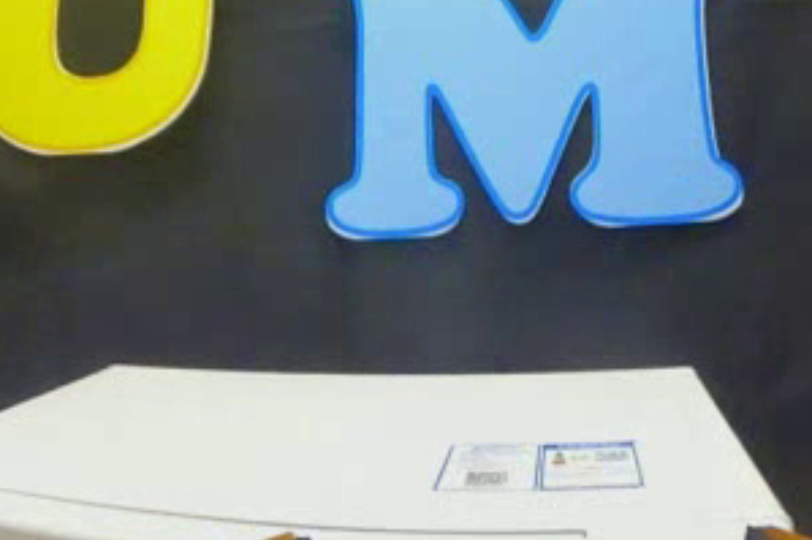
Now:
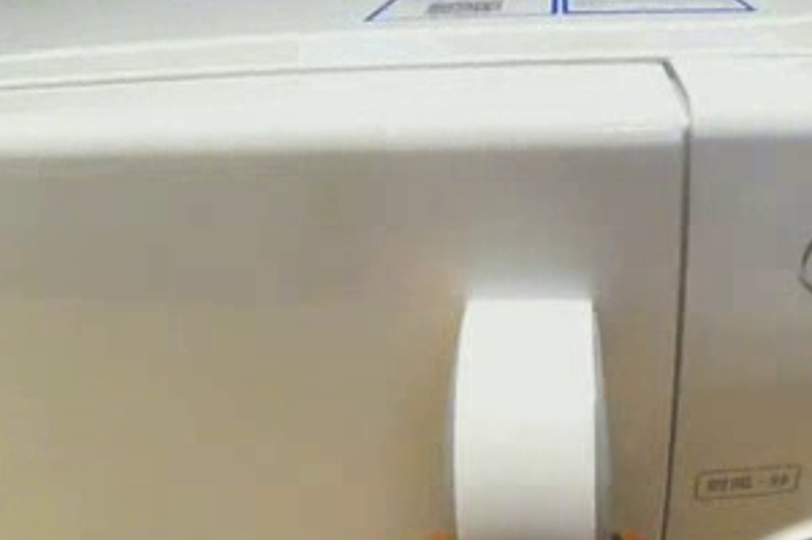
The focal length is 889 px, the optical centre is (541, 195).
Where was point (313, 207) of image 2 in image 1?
out of view
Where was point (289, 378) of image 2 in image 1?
out of view
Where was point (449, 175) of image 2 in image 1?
out of view
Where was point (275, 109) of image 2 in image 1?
out of view
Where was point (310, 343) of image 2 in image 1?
out of view
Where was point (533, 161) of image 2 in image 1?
out of view
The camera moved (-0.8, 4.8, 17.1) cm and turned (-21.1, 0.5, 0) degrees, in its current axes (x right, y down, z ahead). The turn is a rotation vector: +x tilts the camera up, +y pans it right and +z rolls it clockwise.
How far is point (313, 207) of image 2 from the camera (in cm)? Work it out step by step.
Match in image 1: out of view, so can't triangulate
Depth ≈ 12.1 cm
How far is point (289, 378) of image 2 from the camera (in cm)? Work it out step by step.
Match in image 1: out of view, so can't triangulate
Depth ≈ 13.2 cm
